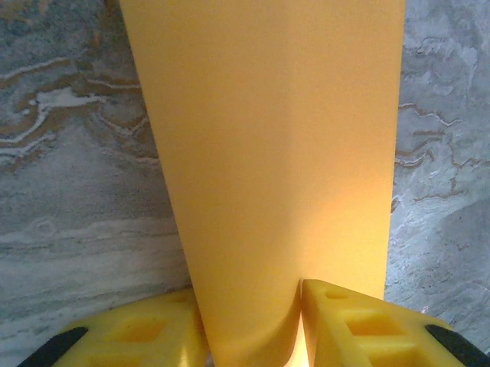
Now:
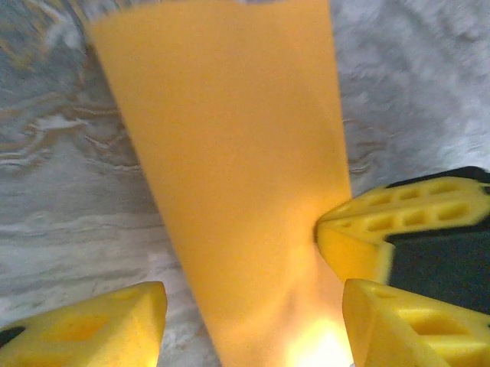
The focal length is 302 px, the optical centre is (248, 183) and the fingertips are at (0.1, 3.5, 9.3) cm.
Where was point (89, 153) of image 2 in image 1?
[106, 140]
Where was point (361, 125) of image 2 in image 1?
[420, 110]
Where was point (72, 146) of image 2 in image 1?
[84, 131]
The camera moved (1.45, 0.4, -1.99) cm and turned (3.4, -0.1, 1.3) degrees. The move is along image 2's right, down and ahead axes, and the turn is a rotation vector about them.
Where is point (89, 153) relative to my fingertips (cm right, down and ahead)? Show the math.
Same point in image 1: (106, 140)
Lens distortion: small
Without the rotation = (106, 140) rotated by (-3.4, 0.1, -1.3) degrees = (107, 161)
Parallax in x = 107 - 89 = 18 px
Pixels from centre = 107 - 248 = -141 px
Depth = (focal length · move right - pixels from centre · move ahead) / parallax = (302 · 1.45 - (-141) · (-1.99)) / 18 = (437.9 - 280.59) / 18 = 157.31 / 18 = 8.7 cm
Right of the camera = (x - centre x) · depth / focal length = (89 - 248) · 8.7 / 302 = -4.6 cm
Down from the camera = (y - centre y) · depth / focal length = (153 - 183) · 8.7 / 302 = -0.9 cm
From the fingertips = (right, down, depth) - fingertips = (-4.6, -0.9, 8.7) - (0.1, 3.5, 9.3) = (-4.7, -4.4, -0.6) cm
Between the fingers? no
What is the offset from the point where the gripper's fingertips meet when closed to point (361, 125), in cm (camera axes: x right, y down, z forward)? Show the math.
Same point in image 1: (420, 110)
Lens distortion: small
Without the rotation = (420, 110) rotated by (-3.4, 0.1, -1.3) degrees = (417, 125)
Parallax in x = 417 - 361 = 56 px
Pixels from centre = 417 - 248 = 169 px
Depth = (focal length · move right - pixels from centre · move ahead) / parallax = (302 · 1.45 - 169 · (-1.99)) / 56 = (437.9 - (-336.31)) / 56 = 774.21 / 56 = 13.8 cm
Right of the camera = (x - centre x) · depth / focal length = (361 - 248) · 13.8 / 302 = 5.2 cm
Down from the camera = (y - centre y) · depth / focal length = (125 - 183) · 13.8 / 302 = -2.7 cm
From the fingertips = (right, down, depth) - fingertips = (5.2, -2.7, 13.8) - (0.1, 3.5, 9.3) = (5.1, -6.2, 4.5) cm
Between the fingers? no
